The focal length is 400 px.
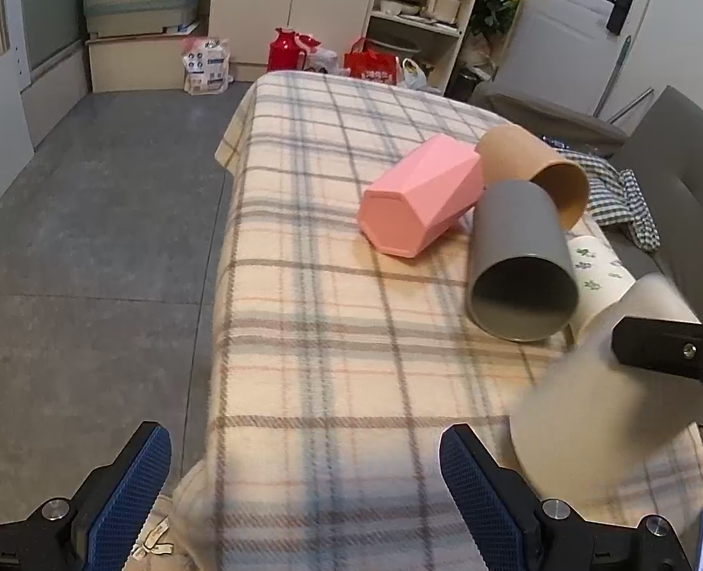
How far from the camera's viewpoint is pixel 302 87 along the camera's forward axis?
451mm

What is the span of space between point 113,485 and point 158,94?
1.85 meters

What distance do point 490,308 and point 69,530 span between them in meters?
0.25

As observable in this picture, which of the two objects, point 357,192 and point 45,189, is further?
point 45,189

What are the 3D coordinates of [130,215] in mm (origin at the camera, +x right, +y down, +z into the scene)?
(-587, -200, 950)

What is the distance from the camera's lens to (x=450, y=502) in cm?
16.8

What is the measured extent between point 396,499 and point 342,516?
2.7 centimetres

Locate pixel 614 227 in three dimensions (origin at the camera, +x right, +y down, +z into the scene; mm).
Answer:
(700, -168, 887)

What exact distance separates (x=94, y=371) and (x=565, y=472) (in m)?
0.79

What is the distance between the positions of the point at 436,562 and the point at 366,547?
35 mm

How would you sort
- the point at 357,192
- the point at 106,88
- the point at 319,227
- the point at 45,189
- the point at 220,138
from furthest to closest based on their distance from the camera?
1. the point at 106,88
2. the point at 220,138
3. the point at 45,189
4. the point at 357,192
5. the point at 319,227

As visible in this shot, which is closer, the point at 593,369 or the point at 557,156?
the point at 593,369

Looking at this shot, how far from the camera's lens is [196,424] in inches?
25.51

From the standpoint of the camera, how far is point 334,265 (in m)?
0.25

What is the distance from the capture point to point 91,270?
0.80 m

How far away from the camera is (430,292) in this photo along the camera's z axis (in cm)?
25.8

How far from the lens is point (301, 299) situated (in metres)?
0.23

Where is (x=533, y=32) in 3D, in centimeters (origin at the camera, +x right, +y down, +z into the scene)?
(94.3, -127.2, 155.8)

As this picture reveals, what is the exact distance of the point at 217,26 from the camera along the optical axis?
4.757 feet

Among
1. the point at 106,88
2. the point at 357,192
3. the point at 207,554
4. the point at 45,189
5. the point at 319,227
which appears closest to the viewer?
the point at 207,554

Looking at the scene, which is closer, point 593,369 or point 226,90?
point 593,369

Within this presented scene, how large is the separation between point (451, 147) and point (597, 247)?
0.13 m

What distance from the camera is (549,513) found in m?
0.07
